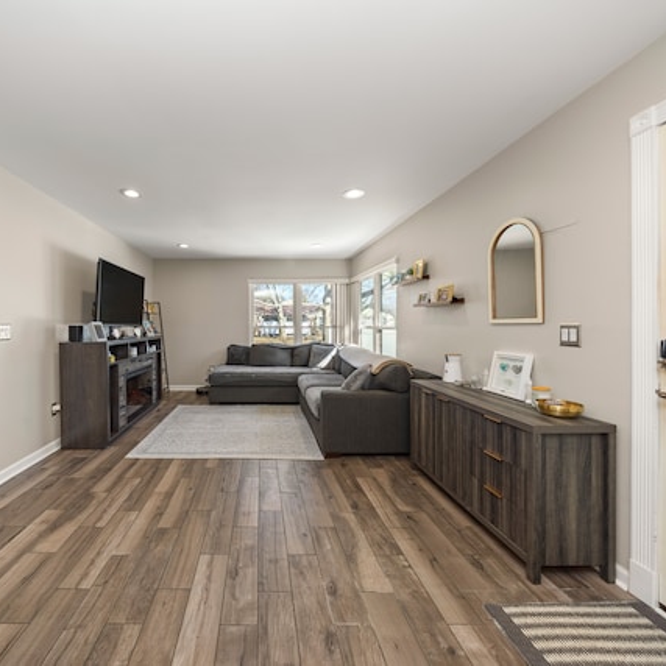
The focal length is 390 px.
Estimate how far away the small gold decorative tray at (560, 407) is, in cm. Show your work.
Endpoints: (536, 407), (584, 410)
Actual size ≈ 23.8 cm
Apparent size = sqrt((584 - 536)^2 + (410 - 407)^2) = 48 px
Depth = focal length * actual size / apparent size = 390 * 23.8 / 48 = 193.4 cm
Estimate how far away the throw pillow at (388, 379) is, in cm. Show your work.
Endpoints: (371, 377), (411, 377)
Actual size ≈ 37.2 cm
Apparent size = 411 - 371 = 40 px
Depth = focal length * actual size / apparent size = 390 * 37.2 / 40 = 362.7 cm
